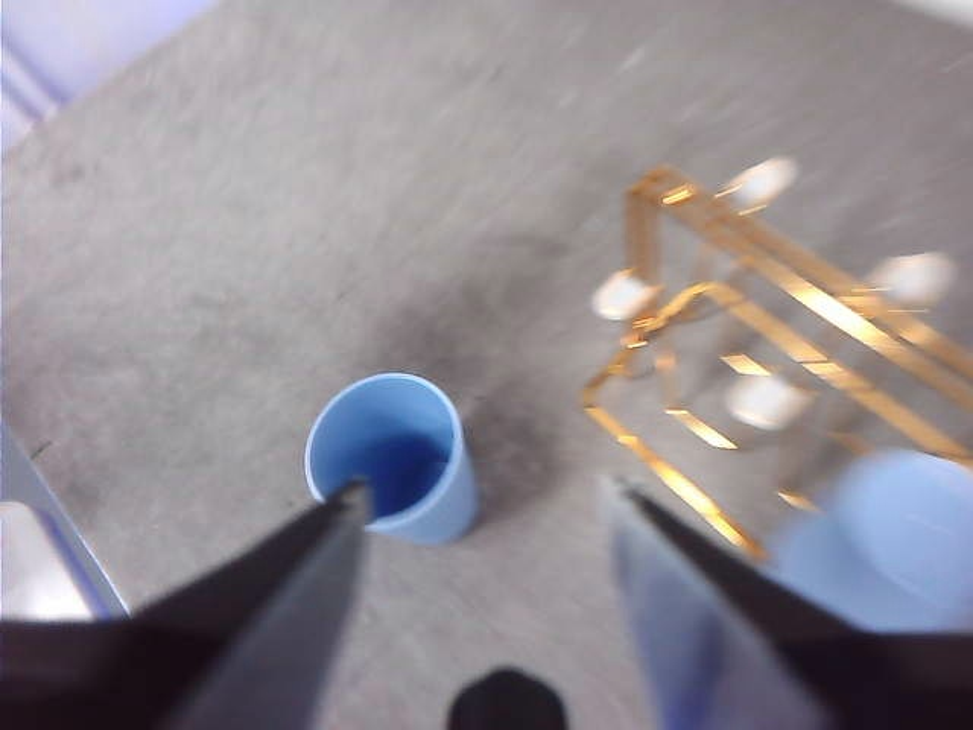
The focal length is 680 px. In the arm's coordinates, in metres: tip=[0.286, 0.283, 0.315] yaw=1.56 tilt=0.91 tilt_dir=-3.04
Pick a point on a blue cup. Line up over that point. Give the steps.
Blue cup: pixel (389, 429)
Where the gripper would land: (565, 675)
Gap right in the image ≈ -0.097 m
Gap up in the image ≈ 0.129 m
Image right, in the arm's axes = (cos(yaw), sin(yaw)) = (cos(1.56), sin(1.56)) = (0.011, 1.000)
Image up, in the arm's axes = (-sin(yaw), cos(yaw)) = (-1.000, 0.011)
Move = gap right × image right + gap up × image up = -0.097 × (0.011, 1.000) + 0.129 × (-1.000, 0.011) = (-0.130, -0.096) m
New position = tip + move = (0.286, 0.283) + (-0.130, -0.096) = (0.156, 0.187) m
Length of the move = √((-0.130)² + (-0.096)²) = 0.162 m
Lined up already (within 0.02 m)? 0.162 ≥ 0.02, so no
